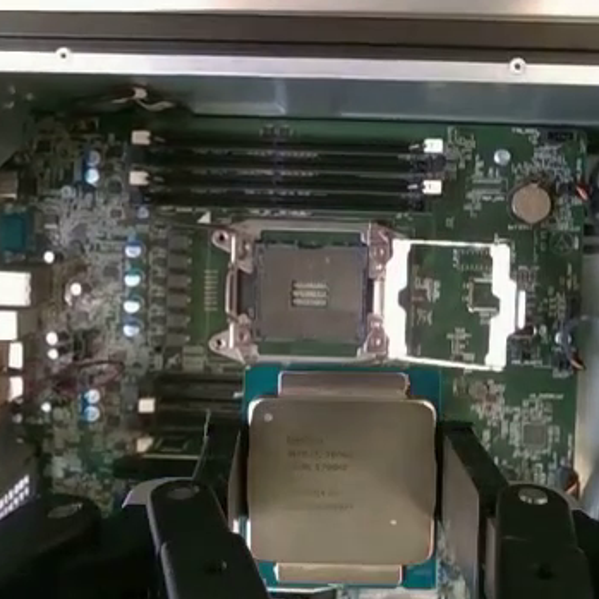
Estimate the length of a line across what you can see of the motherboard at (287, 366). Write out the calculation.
Actual size ≈ 29.0 cm
Opposite edges: (27, 355), (576, 379)
Size in the image = sqrt((576 - 27)^2 + (379 - 355)^2) = 550 px
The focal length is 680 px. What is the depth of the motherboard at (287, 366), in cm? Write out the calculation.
Depth = focal length * actual size / size in the image = 680 * 29.0 / 550 = 35.9 cm
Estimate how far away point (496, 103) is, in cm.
30.5
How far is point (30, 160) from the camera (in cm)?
35.6
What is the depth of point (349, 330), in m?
0.355
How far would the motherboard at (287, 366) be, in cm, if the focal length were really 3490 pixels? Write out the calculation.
Depth = focal length * actual size / size in the image = 3490 * 29.0 / 550 = 184.0 cm
